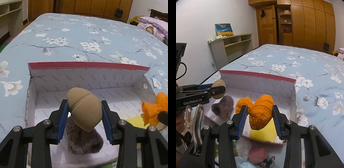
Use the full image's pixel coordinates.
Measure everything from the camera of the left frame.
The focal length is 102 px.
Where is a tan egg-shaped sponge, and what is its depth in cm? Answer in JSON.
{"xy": [85, 109], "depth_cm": 10.2}
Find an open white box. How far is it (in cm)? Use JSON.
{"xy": [87, 77], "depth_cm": 21.8}
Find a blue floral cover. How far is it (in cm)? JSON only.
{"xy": [87, 37], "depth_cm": 51.6}
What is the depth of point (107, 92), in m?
0.255
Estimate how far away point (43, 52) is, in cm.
35.7
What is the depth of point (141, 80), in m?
0.255
